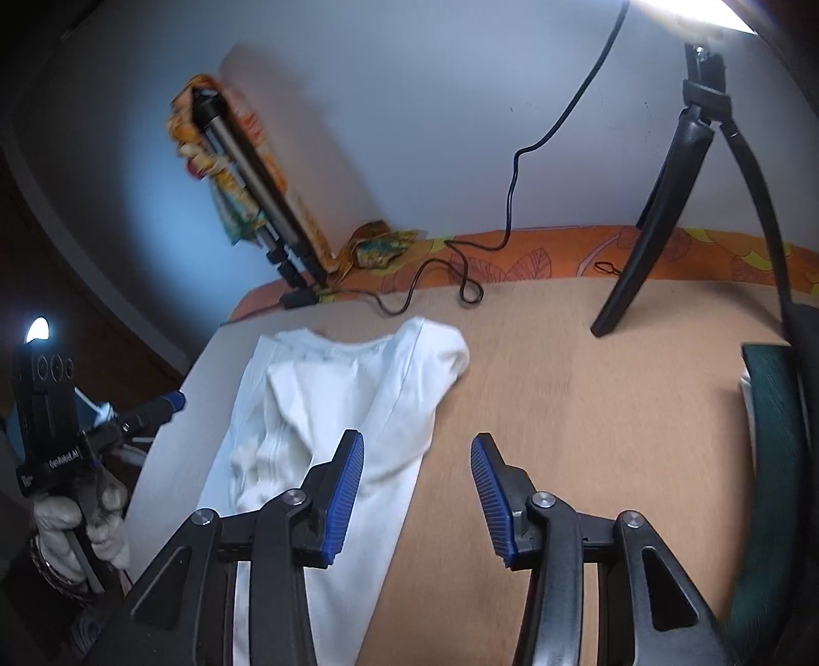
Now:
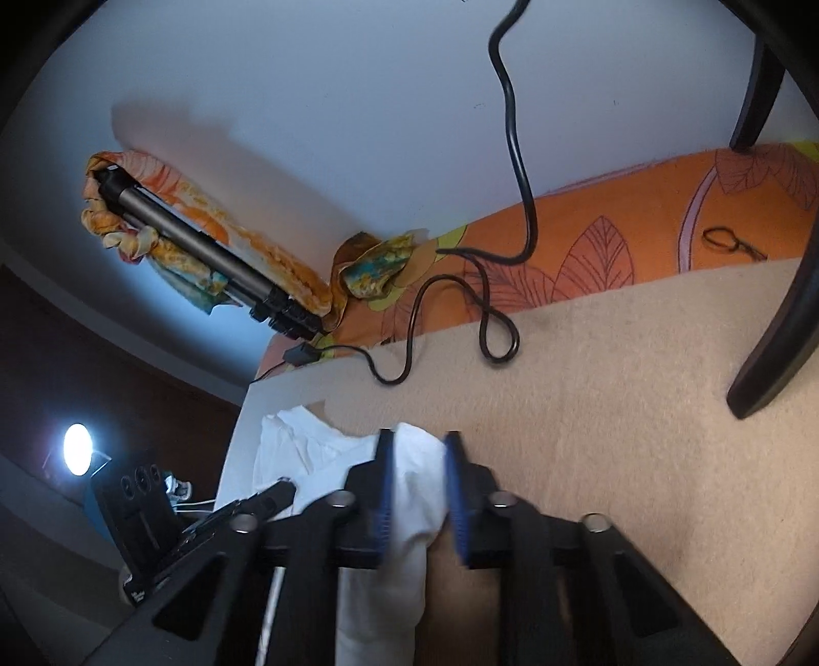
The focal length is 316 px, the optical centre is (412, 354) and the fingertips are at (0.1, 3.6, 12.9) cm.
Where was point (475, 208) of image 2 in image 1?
[463, 226]
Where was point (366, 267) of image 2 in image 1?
[375, 245]
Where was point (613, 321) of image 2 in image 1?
[535, 293]
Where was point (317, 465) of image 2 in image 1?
[314, 368]
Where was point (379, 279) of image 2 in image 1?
[386, 255]
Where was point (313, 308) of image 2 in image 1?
[324, 264]
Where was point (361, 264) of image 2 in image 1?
[372, 242]
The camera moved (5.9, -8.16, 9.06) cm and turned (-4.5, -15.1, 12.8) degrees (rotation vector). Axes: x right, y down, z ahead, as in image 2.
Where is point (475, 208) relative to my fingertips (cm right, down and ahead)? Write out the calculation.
In image 1: (463, 226)
Lens distortion: small
With the camera's turn undone = (463, 226) rotated by (4.5, 15.1, -12.8) degrees = (520, 167)
Shift in x = 520 - 475 = 45 px
Pixels from centre = 520 - 412 = 108 px
Depth = (focal length · move right - pixels from centre · move ahead) / shift = (316 · 5.9 - 108 · 9.06) / 45 = (1864.4 - 978.48) / 45 = 885.92 / 45 = 19.7 cm
Right of the camera ≈ 4.2 cm
Down from the camera ≈ -10.0 cm
Offset = (right, down, depth) - fingertips = (4.2, -10.0, 19.7) - (0.1, 3.6, 12.9) = (4.1, -13.6, 6.8) cm
Between the fingers? no
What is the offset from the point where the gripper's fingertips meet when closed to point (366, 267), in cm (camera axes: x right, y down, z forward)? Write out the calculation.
In image 1: (375, 245)
Lens distortion: small
With the camera's turn undone = (375, 245) rotated by (4.5, 15.1, -12.8) degrees = (431, 219)
Shift in x = 431 - 366 = 65 px
Pixels from centre = 431 - 412 = 19 px
Depth = (focal length · move right - pixels from centre · move ahead) / shift = (316 · 5.9 - 19 · 9.06) / 65 = (1864.4 - 172.14) / 65 = 1692.26 / 65 = 26.0 cm
Right of the camera ≈ -4.0 cm
Down from the camera ≈ -7.5 cm
Offset = (right, down, depth) - fingertips = (-4.0, -7.5, 26.0) - (0.1, 3.6, 12.9) = (-4.1, -11.1, 13.1) cm
Between the fingers? no
